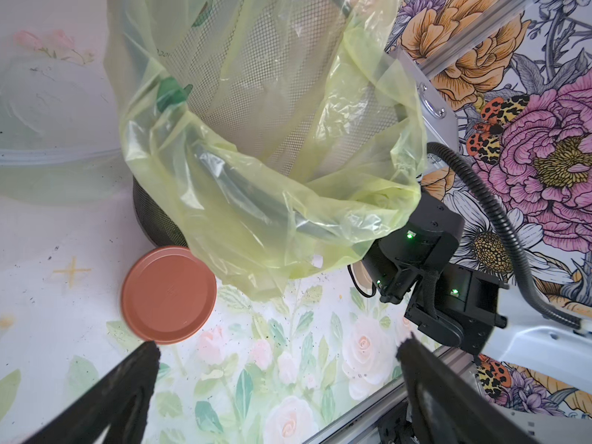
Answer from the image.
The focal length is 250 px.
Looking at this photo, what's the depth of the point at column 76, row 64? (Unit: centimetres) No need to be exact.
32cm

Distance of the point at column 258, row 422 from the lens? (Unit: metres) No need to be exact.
0.34m

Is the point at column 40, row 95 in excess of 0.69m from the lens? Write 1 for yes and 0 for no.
0

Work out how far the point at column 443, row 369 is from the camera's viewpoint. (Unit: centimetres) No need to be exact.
8cm

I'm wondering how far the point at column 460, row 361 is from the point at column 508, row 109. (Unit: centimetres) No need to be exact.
61cm

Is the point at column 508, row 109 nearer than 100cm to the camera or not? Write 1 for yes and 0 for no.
1

